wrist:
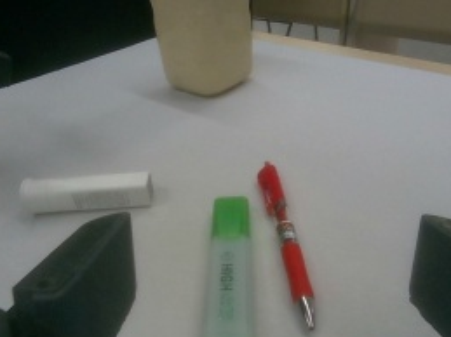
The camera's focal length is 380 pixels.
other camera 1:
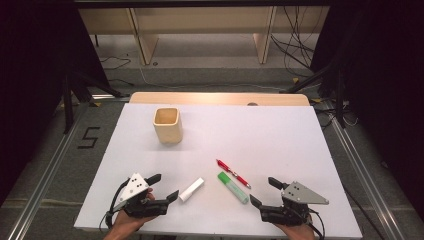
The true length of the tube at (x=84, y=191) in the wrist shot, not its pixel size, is 3.6 in.
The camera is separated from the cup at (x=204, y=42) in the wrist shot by 14.9 in.
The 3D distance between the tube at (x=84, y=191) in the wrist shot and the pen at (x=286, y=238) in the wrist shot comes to 5.7 in.
